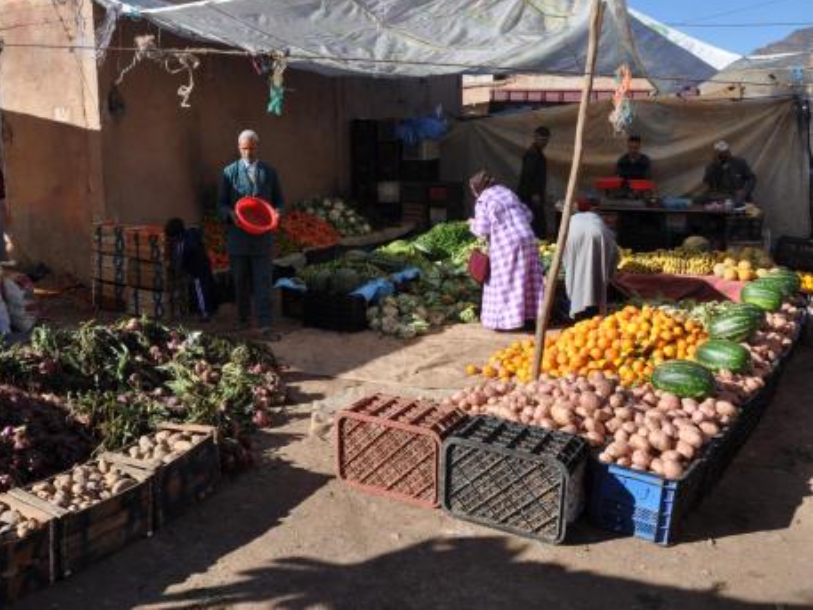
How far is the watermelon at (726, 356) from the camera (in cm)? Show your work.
Opposite edges: (695, 352), (750, 359)
Physical size ≈ 37.7 cm
Size in pixels = sqrt((750 - 695)^2 + (359 - 352)^2) = 55 px
Focal length ≈ 790 px
Distance = focal length * physical size / size in pixels = 790 * 37.7 / 55 = 541.5 cm
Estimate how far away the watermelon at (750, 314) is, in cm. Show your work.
Opposite edges: (732, 306), (761, 324)
Physical size ≈ 27.0 cm
Size in pixels = sqrt((761 - 732)^2 + (324 - 306)^2) = 34 px
Distance = focal length * physical size / size in pixels = 790 * 27.0 / 34 = 627.4 cm
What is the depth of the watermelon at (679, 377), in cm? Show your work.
Opposite edges: (650, 375), (715, 384)
Physical size ≈ 39.7 cm
Size in pixels = sqrt((715 - 650)^2 + (384 - 375)^2) = 66 px
Distance = focal length * physical size / size in pixels = 790 * 39.7 / 66 = 475.2 cm
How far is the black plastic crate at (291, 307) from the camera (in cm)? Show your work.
Opposite edges: (292, 288), (292, 320)
Physical size ≈ 36.2 cm
Size in pixels = 320 - 288 = 32 px
Distance = focal length * physical size / size in pixels = 790 * 36.2 / 32 = 893.7 cm
